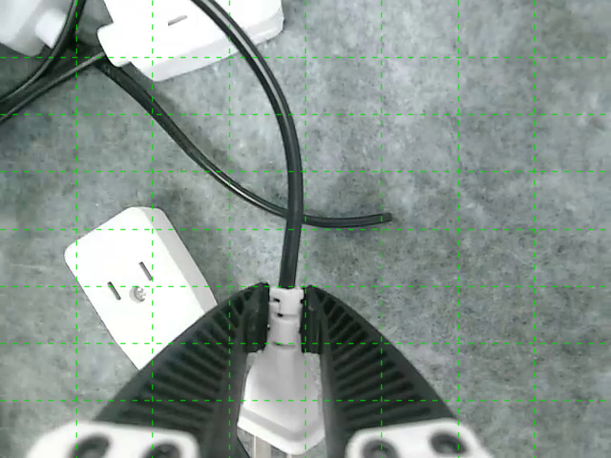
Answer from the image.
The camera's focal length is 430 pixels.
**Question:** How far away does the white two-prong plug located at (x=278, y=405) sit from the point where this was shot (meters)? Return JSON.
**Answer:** {"result_m": 0.132}

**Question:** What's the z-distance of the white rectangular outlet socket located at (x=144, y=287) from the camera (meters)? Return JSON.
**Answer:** {"result_m": 0.135}

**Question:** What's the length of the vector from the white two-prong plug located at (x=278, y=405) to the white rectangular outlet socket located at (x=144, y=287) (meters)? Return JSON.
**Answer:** {"result_m": 0.055}

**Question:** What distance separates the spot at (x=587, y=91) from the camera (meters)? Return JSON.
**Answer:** {"result_m": 0.151}

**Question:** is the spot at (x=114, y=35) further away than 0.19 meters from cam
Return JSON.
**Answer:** {"result": false}

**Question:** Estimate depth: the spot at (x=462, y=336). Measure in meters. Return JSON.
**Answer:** {"result_m": 0.157}

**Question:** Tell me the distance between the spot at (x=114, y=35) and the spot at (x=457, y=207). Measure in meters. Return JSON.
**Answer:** {"result_m": 0.127}

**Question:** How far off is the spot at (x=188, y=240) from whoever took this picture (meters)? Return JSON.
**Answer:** {"result_m": 0.154}

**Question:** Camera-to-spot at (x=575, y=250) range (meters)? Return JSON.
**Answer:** {"result_m": 0.155}

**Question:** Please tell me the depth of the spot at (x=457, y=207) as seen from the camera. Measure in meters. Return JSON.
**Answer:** {"result_m": 0.154}

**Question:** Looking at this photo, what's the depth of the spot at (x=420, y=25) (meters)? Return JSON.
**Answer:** {"result_m": 0.149}

